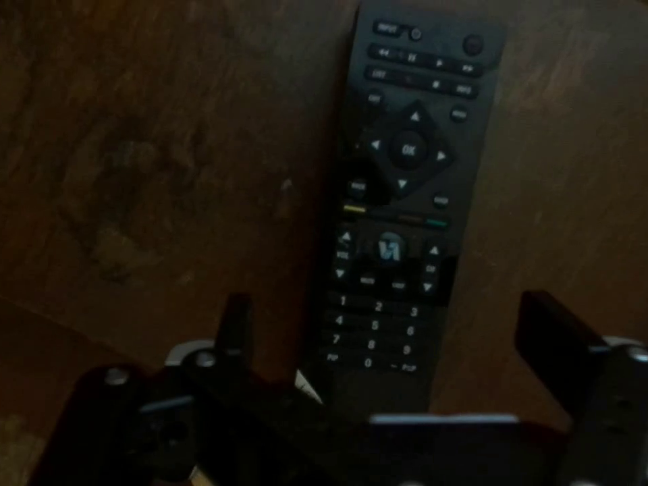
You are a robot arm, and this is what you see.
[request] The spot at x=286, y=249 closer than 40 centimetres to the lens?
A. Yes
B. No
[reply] A. Yes
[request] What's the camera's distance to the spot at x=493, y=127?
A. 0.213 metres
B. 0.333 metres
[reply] A. 0.213 metres
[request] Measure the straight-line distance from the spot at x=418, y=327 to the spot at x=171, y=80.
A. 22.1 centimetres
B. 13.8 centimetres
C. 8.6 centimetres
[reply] B. 13.8 centimetres
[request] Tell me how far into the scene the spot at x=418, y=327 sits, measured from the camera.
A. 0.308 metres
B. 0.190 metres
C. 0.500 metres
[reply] B. 0.190 metres
